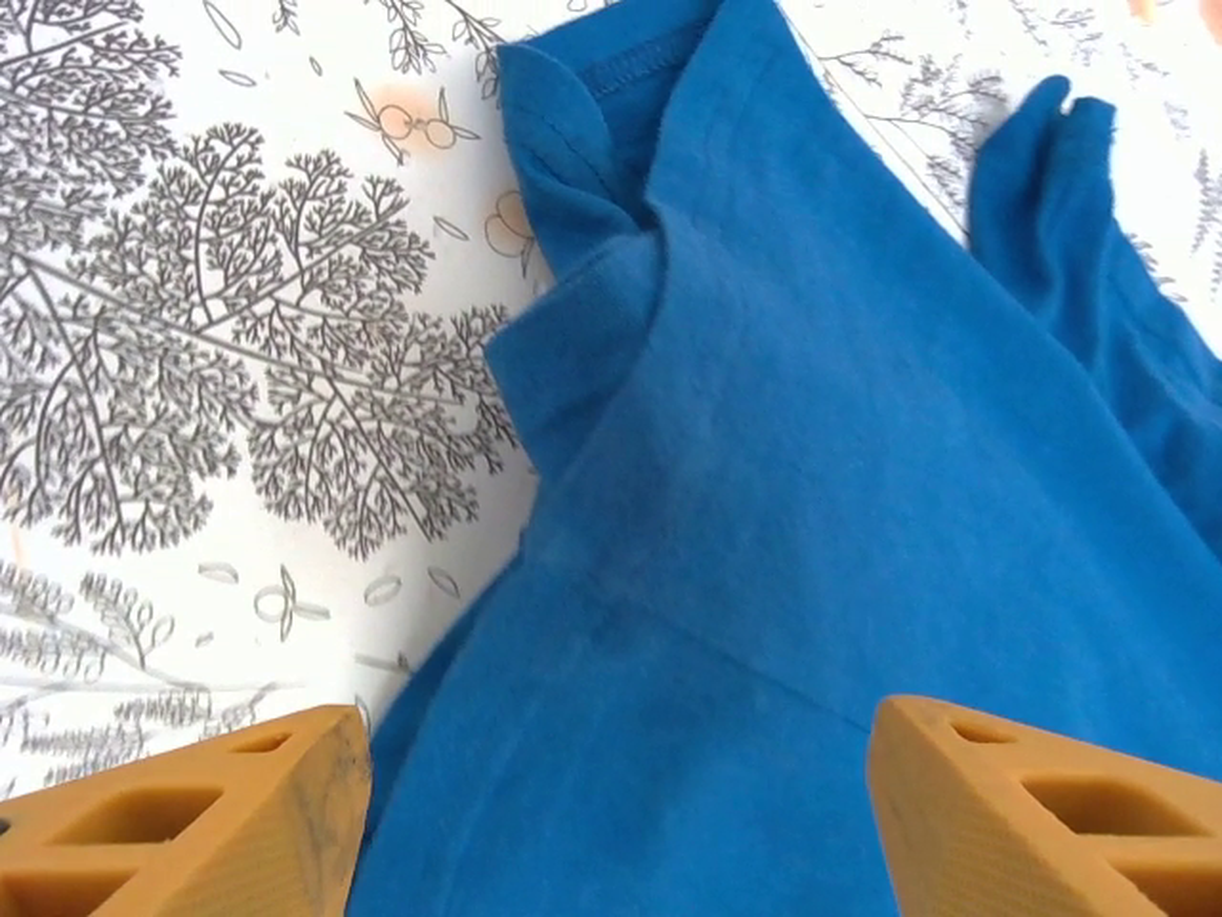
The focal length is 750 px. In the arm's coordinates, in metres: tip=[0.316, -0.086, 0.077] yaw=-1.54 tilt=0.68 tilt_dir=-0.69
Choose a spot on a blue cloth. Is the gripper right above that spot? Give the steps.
Blue cloth: at (974, 505)
Spot straight below the gripper: (492, 663)
Error right in the image ~ 0.123 m
Error up in the image ~ 0.026 m
Image right, in the arm's axes = (cos(yaw), sin(yaw)) = (cos(-1.54), sin(-1.54)) = (0.031, -1.000)
Image up, in the arm's axes = (-sin(yaw), cos(yaw)) = (1.000, 0.031)
Move = error right * image right + error up * image up = 0.123 * (0.031, -1.000) + 0.026 * (1.000, 0.031) = (0.030, -0.122) m
Target = tip + move = (0.316, -0.086) + (0.030, -0.122) = (0.346, -0.208) m
Distance to move = sqrt(0.030**2 + (-0.122)**2) = 0.126 m
Lined up (within 0.02 m)? 0.126 >= 0.02, so no
